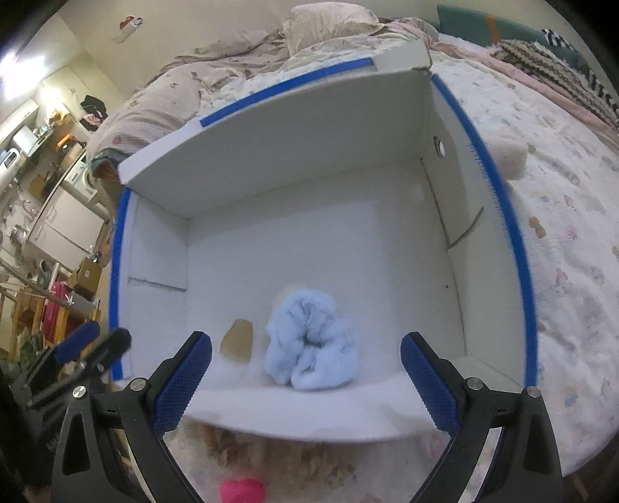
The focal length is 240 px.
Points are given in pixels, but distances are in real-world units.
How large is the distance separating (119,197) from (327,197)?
0.630 m

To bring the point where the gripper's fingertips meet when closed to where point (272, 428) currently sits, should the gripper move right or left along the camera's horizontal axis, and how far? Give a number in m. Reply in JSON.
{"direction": "left", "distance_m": 0.022}

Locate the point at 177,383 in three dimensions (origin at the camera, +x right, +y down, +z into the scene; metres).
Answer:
(-0.049, 0.043, 0.072)

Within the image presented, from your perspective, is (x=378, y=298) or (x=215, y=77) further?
(x=215, y=77)

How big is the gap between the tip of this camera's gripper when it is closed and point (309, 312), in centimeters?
5.9

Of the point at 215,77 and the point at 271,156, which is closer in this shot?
the point at 271,156

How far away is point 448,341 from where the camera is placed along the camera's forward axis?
7.43 inches

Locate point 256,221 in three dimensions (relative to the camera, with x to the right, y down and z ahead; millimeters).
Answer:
(-62, -57, 280)

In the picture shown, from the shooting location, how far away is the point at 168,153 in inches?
7.35

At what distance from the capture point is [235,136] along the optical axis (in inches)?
7.34

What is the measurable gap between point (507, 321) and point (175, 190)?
339 mm

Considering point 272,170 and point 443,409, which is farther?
point 272,170

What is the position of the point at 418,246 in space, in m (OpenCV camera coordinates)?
(0.108, -0.021, 0.216)

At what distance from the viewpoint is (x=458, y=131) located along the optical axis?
0.117 meters

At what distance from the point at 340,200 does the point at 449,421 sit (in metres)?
0.231

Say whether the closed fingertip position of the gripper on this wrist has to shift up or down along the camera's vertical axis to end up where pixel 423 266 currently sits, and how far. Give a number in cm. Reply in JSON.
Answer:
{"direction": "up", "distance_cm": 3.8}

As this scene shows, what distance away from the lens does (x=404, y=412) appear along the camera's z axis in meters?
0.112

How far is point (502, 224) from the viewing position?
98 millimetres

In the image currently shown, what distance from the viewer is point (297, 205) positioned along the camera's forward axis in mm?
266

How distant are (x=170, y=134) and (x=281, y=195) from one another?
0.759 ft

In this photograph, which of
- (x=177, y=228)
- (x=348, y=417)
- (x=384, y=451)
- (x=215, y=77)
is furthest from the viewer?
(x=215, y=77)

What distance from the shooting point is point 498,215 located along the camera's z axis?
10.1cm

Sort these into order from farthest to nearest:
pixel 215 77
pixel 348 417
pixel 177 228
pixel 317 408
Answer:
pixel 215 77 → pixel 177 228 → pixel 317 408 → pixel 348 417

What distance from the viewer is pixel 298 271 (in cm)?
25.0

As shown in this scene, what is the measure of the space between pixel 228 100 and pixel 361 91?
0.809 metres

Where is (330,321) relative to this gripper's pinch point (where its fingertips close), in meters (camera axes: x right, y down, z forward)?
(0.017, 0.008, 0.063)

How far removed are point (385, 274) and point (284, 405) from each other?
0.148 metres
